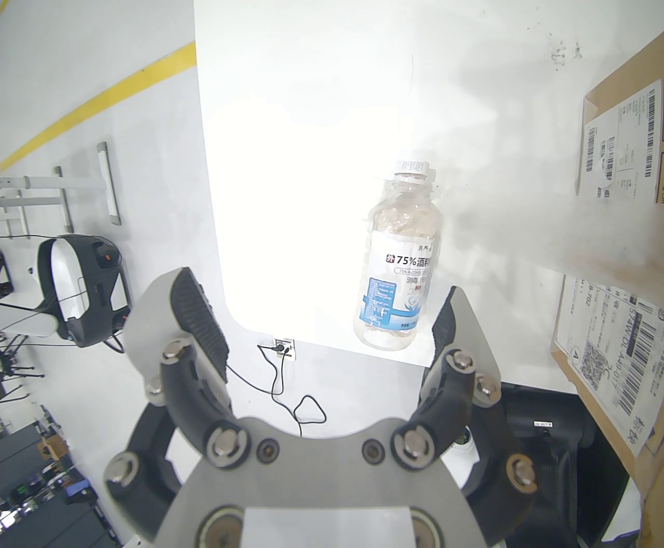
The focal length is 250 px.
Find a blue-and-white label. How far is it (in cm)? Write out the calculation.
Pixel: (400, 261)
Edge pixels: (388, 329), (403, 236)
Size in pixels = √((403 − 388)² + (329 − 236)²) = 94 px
Actual size ≈ 8.7 cm
Depth = focal length × actual size / size in pixels = 250 × 8.7 / 94 = 23.1 cm
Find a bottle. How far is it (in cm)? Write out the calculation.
Pixel: (404, 223)
Edge pixels: (378, 349), (416, 160)
Size in pixels = √((416 − 378)² + (349 − 160)²) = 193 px
Actual size ≈ 17.8 cm
Depth = focal length × actual size / size in pixels = 250 × 17.8 / 193 = 23.1 cm
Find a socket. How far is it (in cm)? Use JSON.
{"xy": [289, 354], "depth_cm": 114.4}
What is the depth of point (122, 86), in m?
1.210
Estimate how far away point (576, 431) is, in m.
0.542
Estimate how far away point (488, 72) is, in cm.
20.3
